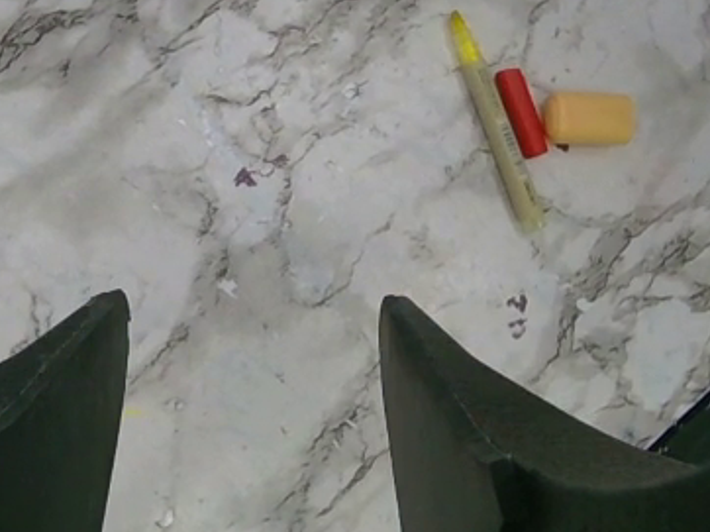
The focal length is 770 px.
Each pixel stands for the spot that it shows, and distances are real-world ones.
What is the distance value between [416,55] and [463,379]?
26.8cm

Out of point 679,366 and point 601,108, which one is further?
point 679,366

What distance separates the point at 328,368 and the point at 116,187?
0.116 m

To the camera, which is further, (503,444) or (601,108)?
(601,108)

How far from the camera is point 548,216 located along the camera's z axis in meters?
0.364

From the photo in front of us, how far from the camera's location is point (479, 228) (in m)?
0.353

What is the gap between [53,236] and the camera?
29.5 cm

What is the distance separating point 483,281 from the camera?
0.352m

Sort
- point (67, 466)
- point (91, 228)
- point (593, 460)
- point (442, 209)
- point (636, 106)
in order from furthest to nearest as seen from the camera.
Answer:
point (636, 106)
point (442, 209)
point (91, 228)
point (67, 466)
point (593, 460)

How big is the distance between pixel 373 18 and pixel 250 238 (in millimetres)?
114

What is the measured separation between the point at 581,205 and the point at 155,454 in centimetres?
22.2

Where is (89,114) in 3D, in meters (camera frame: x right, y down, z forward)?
(-0.108, -0.061, 0.301)

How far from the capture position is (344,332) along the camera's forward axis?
1.088 ft

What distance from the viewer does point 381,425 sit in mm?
335

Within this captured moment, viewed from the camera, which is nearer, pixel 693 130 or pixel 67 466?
pixel 67 466

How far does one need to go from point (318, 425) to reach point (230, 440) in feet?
0.123

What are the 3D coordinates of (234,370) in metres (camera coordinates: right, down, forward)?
(-0.050, 0.042, 0.316)

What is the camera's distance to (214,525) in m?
0.312

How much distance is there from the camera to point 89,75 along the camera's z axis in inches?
11.87

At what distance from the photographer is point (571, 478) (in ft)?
0.222

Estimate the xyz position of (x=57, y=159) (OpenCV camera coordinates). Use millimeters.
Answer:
(-119, -42, 297)

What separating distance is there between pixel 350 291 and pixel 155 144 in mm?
103

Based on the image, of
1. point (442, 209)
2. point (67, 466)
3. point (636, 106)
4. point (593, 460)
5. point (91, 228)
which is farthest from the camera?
point (636, 106)
